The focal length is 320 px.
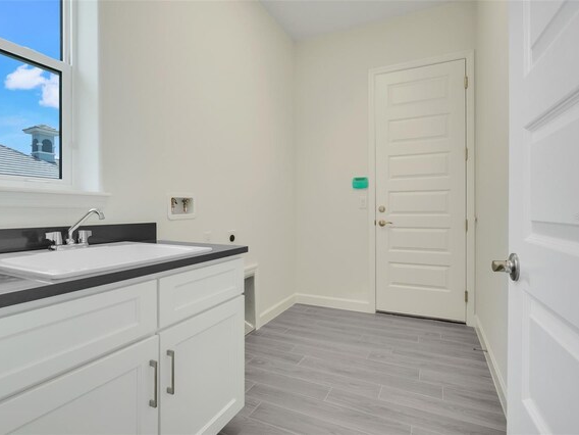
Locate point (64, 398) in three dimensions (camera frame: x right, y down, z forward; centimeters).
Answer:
(-55, 44, 77)

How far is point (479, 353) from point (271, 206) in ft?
6.39

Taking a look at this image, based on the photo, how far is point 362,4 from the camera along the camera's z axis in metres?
2.81

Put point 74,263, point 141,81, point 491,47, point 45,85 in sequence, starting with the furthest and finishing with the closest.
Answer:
1. point 491,47
2. point 141,81
3. point 45,85
4. point 74,263

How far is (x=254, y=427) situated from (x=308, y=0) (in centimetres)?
313

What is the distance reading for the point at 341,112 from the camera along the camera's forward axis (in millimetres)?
3214

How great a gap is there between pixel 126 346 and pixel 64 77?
128cm

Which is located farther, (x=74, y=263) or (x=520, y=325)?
(x=74, y=263)

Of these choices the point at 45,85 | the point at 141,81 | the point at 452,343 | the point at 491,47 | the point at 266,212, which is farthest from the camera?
the point at 266,212

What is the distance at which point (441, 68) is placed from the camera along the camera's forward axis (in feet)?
9.28

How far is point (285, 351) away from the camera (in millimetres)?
2254

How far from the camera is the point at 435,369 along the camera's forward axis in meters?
2.02

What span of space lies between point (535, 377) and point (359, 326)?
2.11m

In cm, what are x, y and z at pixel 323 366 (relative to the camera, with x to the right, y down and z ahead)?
(22, 95, 205)

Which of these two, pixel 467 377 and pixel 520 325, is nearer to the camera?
pixel 520 325

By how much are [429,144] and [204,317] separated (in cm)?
250

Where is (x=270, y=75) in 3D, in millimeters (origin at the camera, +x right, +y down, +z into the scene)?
(-176, -1321, 2962)

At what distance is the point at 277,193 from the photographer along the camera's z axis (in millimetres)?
3077

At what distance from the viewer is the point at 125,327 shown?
92 centimetres

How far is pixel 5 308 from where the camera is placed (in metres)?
0.65

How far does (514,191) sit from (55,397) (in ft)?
4.09

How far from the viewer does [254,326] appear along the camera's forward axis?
104 inches
